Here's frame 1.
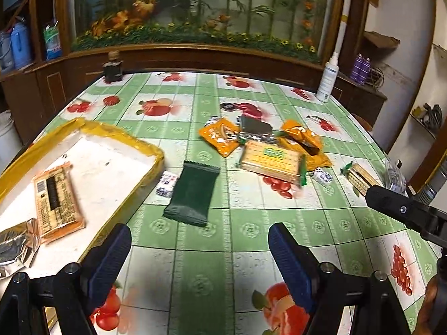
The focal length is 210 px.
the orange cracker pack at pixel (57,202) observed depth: 210 millimeters
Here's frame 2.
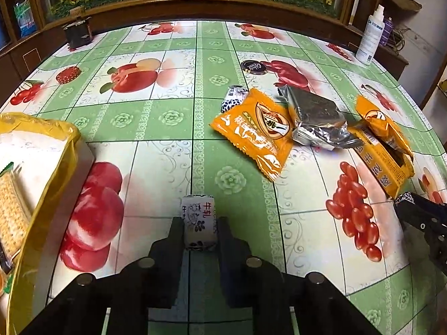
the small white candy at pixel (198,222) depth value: 116 millimeters
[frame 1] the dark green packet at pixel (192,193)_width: 50 millimeters
